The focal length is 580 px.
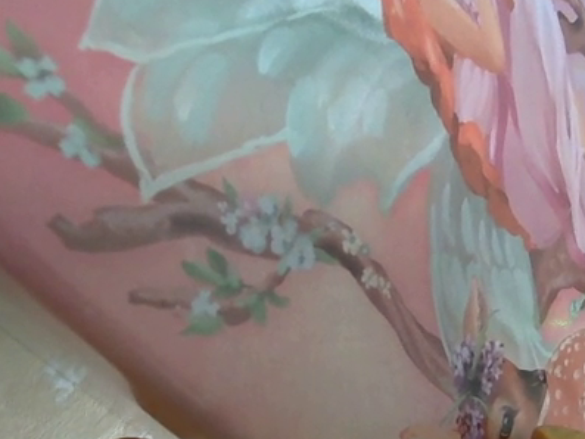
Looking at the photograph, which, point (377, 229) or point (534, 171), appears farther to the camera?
point (534, 171)

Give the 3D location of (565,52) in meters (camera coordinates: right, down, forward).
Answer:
(0.050, -0.031, 0.103)

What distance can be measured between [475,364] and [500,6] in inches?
2.20

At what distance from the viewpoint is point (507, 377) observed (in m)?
0.09

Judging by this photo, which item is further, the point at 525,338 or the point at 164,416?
the point at 525,338

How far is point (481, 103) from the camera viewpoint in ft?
0.28

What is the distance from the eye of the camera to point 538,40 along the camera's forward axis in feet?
0.32

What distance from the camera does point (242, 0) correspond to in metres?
0.06

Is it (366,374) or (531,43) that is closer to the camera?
(366,374)

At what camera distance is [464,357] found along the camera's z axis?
0.08 meters

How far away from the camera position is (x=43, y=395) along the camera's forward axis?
12.4 centimetres

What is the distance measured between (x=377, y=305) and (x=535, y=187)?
0.135 ft

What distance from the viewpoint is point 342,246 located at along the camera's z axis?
0.07 m

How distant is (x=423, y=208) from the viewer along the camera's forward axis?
76 millimetres

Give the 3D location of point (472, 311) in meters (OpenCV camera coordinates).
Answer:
(0.026, 0.013, 0.081)
